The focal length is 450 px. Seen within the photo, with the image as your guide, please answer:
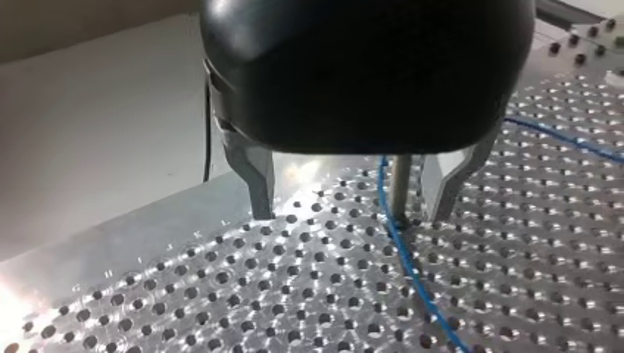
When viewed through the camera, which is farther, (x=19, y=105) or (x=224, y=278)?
(x=19, y=105)

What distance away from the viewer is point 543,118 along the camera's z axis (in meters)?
0.378

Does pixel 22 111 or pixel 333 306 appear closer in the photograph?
pixel 333 306

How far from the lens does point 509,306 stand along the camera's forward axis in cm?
25.6

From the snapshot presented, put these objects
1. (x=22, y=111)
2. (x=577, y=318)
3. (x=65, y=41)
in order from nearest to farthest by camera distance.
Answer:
(x=577, y=318) → (x=22, y=111) → (x=65, y=41)

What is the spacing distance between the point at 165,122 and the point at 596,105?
59.78 inches

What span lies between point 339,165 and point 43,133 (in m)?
1.696

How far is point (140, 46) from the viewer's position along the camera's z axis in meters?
2.134

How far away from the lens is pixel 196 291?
276 mm

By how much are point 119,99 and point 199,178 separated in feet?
2.162

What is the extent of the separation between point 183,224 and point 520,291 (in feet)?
0.730

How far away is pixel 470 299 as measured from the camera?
0.261 meters

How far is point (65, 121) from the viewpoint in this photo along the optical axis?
1719 millimetres

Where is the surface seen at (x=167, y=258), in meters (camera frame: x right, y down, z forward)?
(-0.099, 0.045, 0.295)

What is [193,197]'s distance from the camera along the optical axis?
33.5 centimetres

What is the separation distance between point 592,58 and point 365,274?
0.346 m

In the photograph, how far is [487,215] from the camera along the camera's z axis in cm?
30.6

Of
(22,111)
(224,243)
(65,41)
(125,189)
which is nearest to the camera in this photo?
(224,243)

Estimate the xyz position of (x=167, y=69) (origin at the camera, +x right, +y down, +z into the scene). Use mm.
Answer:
(-653, -525, 1952)

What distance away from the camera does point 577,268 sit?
27.2 cm

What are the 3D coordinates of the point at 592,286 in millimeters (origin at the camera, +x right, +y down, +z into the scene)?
(161, 56, 262)

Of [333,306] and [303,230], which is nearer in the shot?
[333,306]

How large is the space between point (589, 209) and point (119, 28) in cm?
246.4
